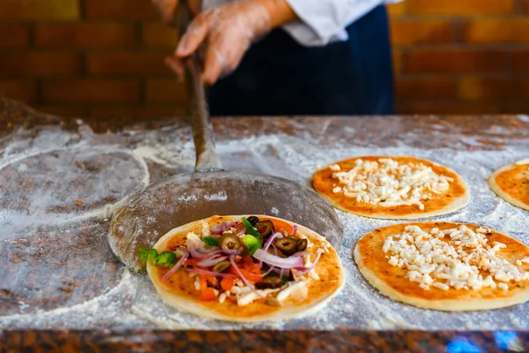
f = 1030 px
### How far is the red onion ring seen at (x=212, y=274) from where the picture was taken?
Somewhere near 1.11 meters.

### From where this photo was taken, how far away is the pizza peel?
Approximately 1.30 meters.

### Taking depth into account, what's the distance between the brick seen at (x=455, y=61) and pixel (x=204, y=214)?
That's roughly 1.18 meters.

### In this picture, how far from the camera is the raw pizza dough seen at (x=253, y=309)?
That's 1.07 meters.

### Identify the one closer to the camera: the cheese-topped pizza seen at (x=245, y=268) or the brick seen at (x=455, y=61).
The cheese-topped pizza is nearer.

